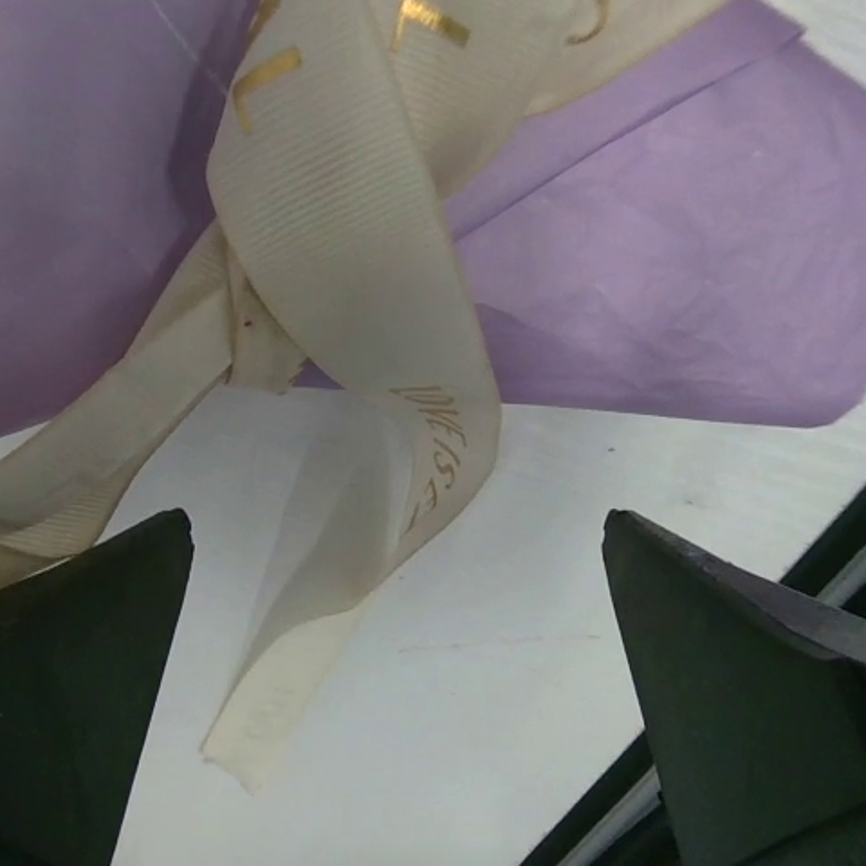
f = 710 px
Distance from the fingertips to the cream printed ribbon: 9 cm.
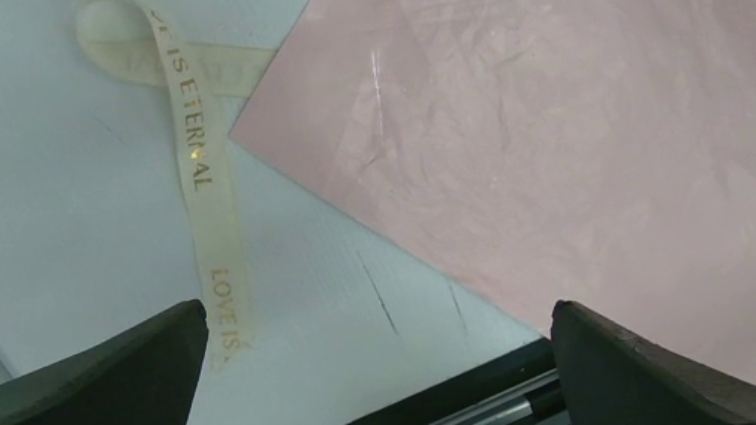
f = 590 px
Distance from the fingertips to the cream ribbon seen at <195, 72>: 20 cm.
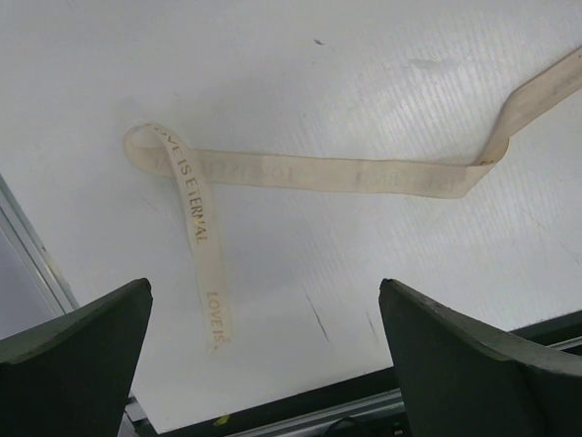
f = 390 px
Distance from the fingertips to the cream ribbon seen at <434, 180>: 20 cm.
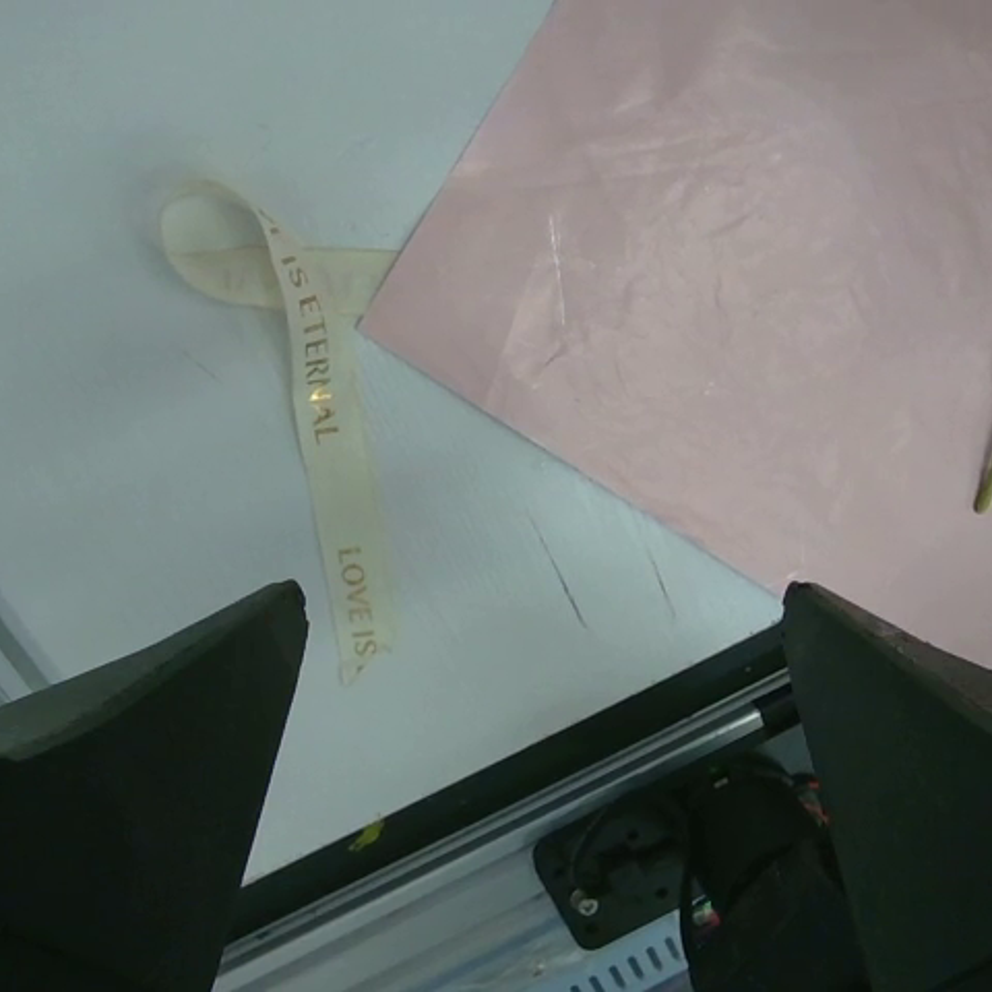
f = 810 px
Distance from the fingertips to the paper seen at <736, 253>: 24 cm.
